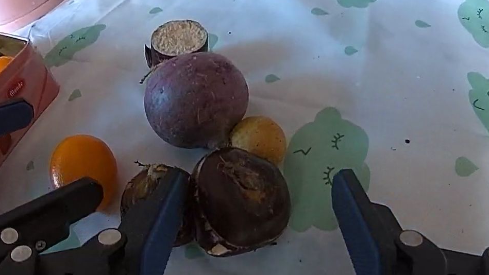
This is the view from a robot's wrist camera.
the large purple fruit at <195, 99>/the cloud-print tablecloth at <408, 6> closer to camera:
the large purple fruit
farther from lens, the small yellow fruit at <259, 138> or the small dark jar at <179, 40>:
the small dark jar
width (the dark brown round fruit at <241, 200>):
3.7 cm
the large purple fruit at <195, 99> grasp width:
5.1 cm
